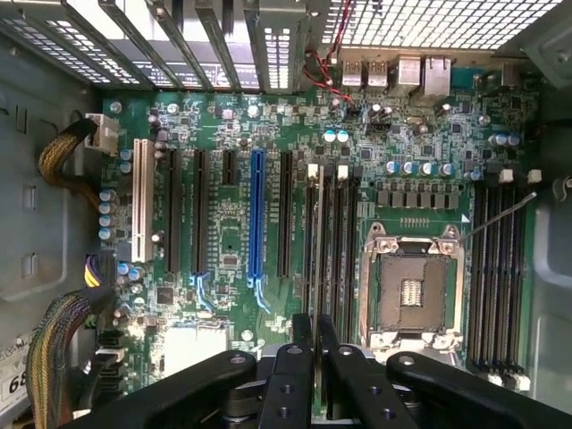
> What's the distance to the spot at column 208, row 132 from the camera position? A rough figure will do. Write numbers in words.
Ten inches.
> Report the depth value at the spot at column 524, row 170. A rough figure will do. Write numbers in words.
Ten inches.
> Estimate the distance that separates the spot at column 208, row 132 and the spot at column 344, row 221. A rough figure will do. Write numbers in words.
Five inches.
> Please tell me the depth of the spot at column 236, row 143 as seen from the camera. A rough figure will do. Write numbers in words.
Ten inches.
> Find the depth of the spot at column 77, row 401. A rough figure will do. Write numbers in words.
Eight inches.
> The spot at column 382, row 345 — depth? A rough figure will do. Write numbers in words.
Ten inches.
